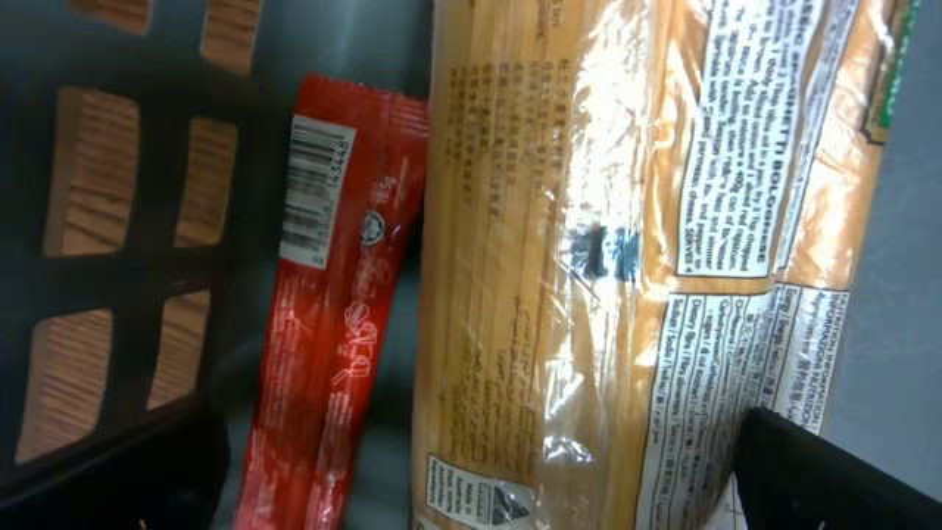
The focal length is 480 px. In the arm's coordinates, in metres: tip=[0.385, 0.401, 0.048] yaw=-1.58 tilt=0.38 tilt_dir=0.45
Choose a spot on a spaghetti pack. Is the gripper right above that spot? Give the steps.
Spaghetti pack: pixel (590, 265)
Going straight down, the gripper lands at: (467, 435)
Offset right in the image: about 0.022 m
Offset up in the image: about 0.036 m
Image right, in the arm's axes = (cos(yaw), sin(yaw)) = (cos(-1.58), sin(-1.58)) = (-0.009, -1.000)
Image up, in the arm's axes = (-sin(yaw), cos(yaw)) = (1.000, -0.009)
Move = offset right * image right + offset up * image up = 0.022 * (-0.009, -1.000) + 0.036 * (1.000, -0.009) = (0.036, -0.022) m
Goal = tip + move = (0.385, 0.401) + (0.036, -0.022) = (0.421, 0.379) m
Length of the move = sqrt(0.036^2 + (-0.022)^2) = 0.042 m
Lined up (within 0.02 m)? 0.042 >= 0.02, so no
